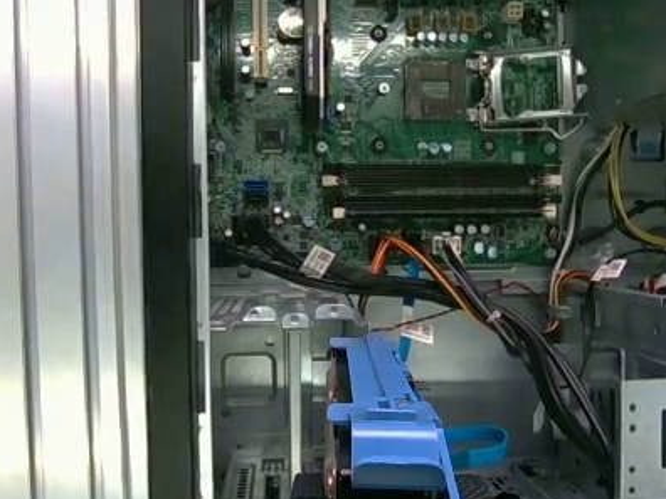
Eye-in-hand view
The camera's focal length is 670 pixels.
> How much more depth does the surface at [202, 148] have than the disk @ [394, 457]? I need it in cm.
17.3 cm
> Which one is less deep in the scene, the grey drive cage @ [644, 414] or the surface at [130, 415]?
the grey drive cage @ [644, 414]
> Estimate depth: the surface at [158, 46]. I need it in cm.
28.2 cm
